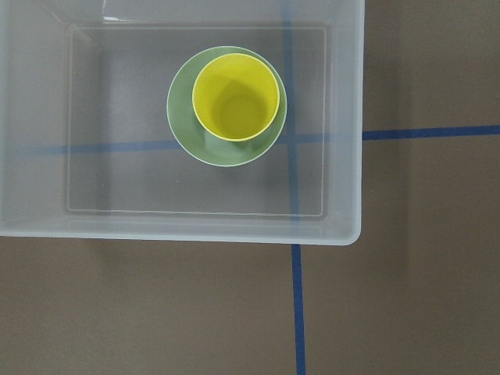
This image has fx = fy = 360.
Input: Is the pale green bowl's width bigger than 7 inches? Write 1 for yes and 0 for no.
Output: 0
